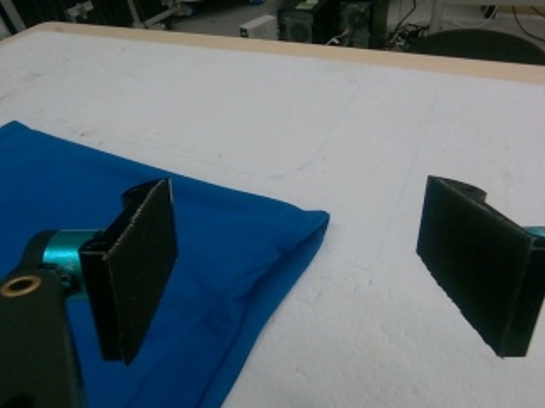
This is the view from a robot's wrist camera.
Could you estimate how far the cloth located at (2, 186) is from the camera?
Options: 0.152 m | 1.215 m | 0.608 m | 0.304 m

0.304 m

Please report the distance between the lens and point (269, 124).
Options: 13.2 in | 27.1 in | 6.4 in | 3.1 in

13.2 in

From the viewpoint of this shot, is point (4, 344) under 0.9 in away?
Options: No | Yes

No

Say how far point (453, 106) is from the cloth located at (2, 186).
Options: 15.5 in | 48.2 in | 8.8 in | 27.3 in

15.5 in

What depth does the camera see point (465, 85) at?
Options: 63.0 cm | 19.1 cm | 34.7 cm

34.7 cm

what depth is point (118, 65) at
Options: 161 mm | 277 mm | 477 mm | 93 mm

477 mm

